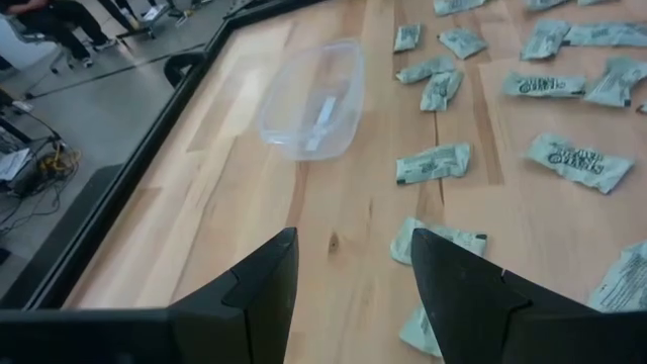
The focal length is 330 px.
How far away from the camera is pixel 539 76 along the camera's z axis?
0.288 m

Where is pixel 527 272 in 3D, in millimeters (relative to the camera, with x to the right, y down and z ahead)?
(122, 53, 197)

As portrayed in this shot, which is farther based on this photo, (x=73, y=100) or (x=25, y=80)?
(x=25, y=80)

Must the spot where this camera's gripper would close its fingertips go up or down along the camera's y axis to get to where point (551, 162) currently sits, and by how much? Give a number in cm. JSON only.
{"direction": "up", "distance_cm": 3.5}

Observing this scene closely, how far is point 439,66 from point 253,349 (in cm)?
34.9

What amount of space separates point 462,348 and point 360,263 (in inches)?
6.51

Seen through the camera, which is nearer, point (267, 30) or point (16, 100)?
point (267, 30)

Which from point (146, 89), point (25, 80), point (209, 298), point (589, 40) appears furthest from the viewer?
point (25, 80)

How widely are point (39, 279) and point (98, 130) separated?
4.579 ft

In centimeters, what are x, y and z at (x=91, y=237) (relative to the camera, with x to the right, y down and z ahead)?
(-25.8, 5.7, 35.6)

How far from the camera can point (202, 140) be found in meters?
0.422

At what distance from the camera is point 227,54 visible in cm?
57.4

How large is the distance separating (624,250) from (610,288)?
2.7 centimetres

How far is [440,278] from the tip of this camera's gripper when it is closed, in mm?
32

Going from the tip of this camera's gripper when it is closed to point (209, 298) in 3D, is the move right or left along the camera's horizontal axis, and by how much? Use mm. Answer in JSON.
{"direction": "left", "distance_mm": 32}

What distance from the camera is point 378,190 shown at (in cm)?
27.4

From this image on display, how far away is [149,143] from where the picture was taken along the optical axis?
441 mm

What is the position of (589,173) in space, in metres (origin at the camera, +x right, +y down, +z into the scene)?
(0.177, -0.008, 0.218)

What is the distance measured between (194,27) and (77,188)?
6.837ft

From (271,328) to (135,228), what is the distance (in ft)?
1.134

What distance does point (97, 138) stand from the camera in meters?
2.609

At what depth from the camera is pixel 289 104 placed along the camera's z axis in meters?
0.403

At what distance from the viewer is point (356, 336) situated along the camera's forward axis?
20.8 cm

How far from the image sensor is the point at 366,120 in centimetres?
33.4

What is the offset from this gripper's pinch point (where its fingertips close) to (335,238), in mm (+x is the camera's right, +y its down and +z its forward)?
(-3, 23, 151)

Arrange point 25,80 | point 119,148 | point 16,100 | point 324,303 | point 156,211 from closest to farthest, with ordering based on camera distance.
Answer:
point 324,303 → point 156,211 → point 119,148 → point 16,100 → point 25,80
